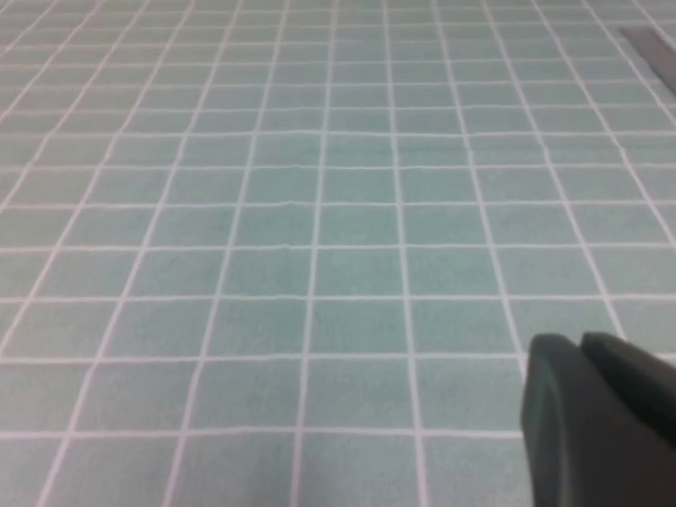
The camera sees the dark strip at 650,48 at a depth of 544mm.
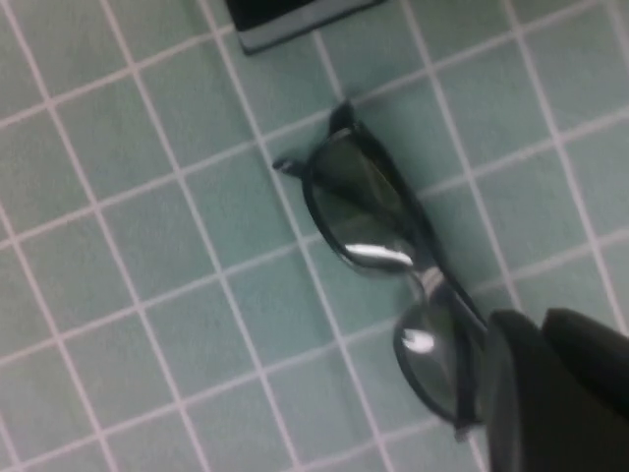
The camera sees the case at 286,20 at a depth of 247mm.
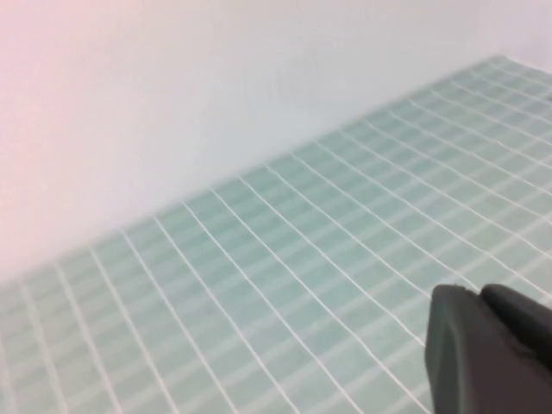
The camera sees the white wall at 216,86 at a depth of 684mm.
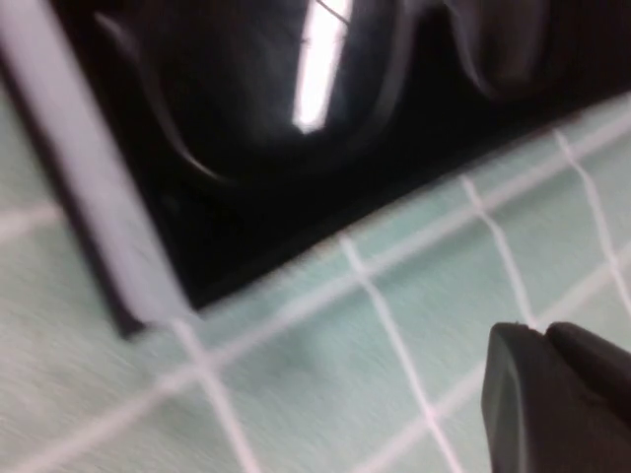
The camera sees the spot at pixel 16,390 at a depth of 110mm.
